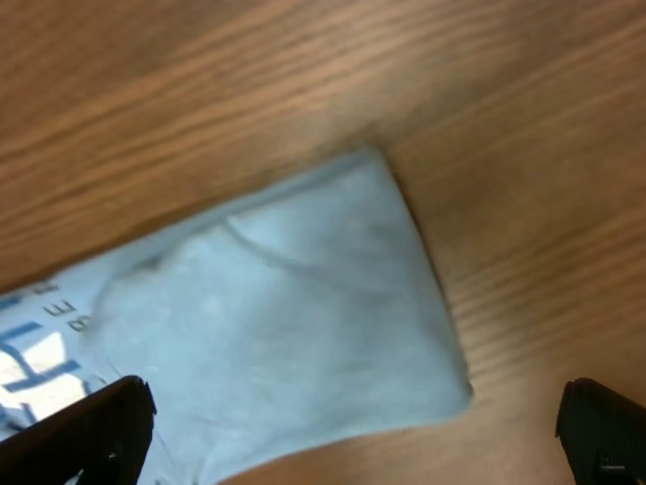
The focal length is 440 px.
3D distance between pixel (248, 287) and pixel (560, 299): 6.6 inches
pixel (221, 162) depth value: 9.4 inches
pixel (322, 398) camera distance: 8.8 inches
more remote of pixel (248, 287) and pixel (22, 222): pixel (22, 222)
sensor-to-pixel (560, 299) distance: 9.1 inches
